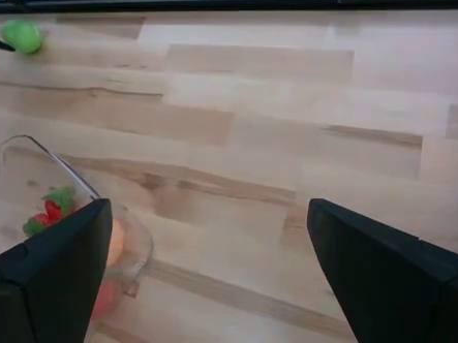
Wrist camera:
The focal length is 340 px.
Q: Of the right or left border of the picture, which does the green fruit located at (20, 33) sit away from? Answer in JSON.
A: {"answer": "right"}
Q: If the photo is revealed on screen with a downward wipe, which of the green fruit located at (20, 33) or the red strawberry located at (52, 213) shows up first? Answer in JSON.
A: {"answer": "the green fruit"}
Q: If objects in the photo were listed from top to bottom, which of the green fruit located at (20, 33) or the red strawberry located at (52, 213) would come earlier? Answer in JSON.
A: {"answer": "the green fruit"}
